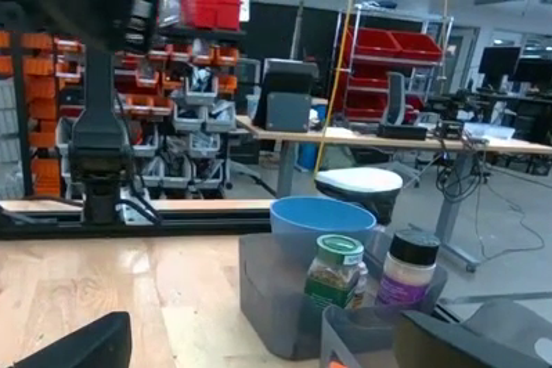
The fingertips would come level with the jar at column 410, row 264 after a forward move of 0.310 metres.
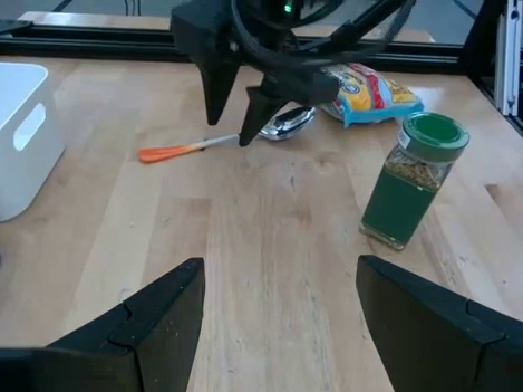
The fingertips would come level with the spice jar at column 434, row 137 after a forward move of 0.150 metres.
